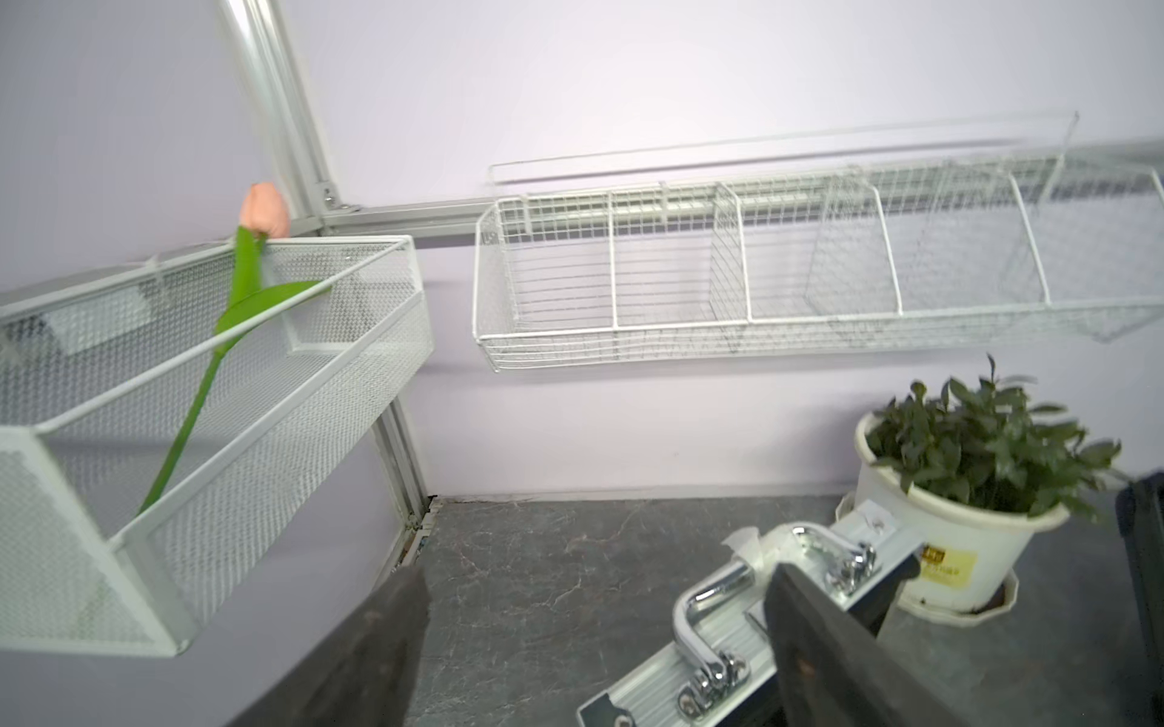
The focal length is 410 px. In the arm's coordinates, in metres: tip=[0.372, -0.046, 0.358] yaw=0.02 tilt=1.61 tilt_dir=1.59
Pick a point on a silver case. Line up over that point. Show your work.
Silver case: pixel (652, 679)
Spot straight below the gripper: below the picture
Gap right in the picture ~ 0.019 m
Gap up in the picture ~ 0.039 m
Picture right, in the arm's axes = (cos(yaw), sin(yaw)) = (cos(0.02), sin(0.02)) = (1.000, 0.020)
Picture up, in the arm's axes = (-sin(yaw), cos(yaw)) = (-0.020, 1.000)
Move = gap right * picture right + gap up * picture up = 0.019 * (1.000, 0.020) + 0.039 * (-0.020, 1.000) = (0.018, 0.039) m
New position = tip + move = (0.372, -0.046) + (0.018, 0.039) = (0.390, -0.007) m
Distance to move = sqrt(0.018**2 + 0.039**2) = 0.043 m
Lined up before moving (within 0.02 m)? 0.043 >= 0.02, so no
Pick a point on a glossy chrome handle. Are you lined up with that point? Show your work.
Glossy chrome handle: pixel (705, 589)
Spot straight below the gripper: below the picture
Gap right in the picture ~ 0.047 m
Gap up in the picture ~ 0.065 m
Picture right, in the arm's axes = (cos(yaw), sin(yaw)) = (cos(0.02), sin(0.02)) = (1.000, 0.020)
Picture up, in the arm's axes = (-sin(yaw), cos(yaw)) = (-0.020, 1.000)
Move = gap right * picture right + gap up * picture up = 0.047 * (1.000, 0.020) + 0.065 * (-0.020, 1.000) = (0.046, 0.066) m
New position = tip + move = (0.372, -0.046) + (0.046, 0.066) = (0.418, 0.020) m
Distance to move = sqrt(0.046**2 + 0.066**2) = 0.080 m
Lined up (within 0.02 m)? 0.080 >= 0.02, so no
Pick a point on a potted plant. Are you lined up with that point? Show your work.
Potted plant: pixel (970, 490)
Spot straight below the gripper: below the picture
Gap right in the picture ~ 0.321 m
Gap up in the picture ~ 0.216 m
Picture right, in the arm's axes = (cos(yaw), sin(yaw)) = (cos(0.02), sin(0.02)) = (1.000, 0.020)
Picture up, in the arm's axes = (-sin(yaw), cos(yaw)) = (-0.020, 1.000)
Move = gap right * picture right + gap up * picture up = 0.321 * (1.000, 0.020) + 0.216 * (-0.020, 1.000) = (0.317, 0.222) m
New position = tip + move = (0.372, -0.046) + (0.317, 0.222) = (0.689, 0.176) m
Distance to move = sqrt(0.317**2 + 0.222**2) = 0.387 m
Lined up (within 0.02 m)? 0.387 >= 0.02, so no
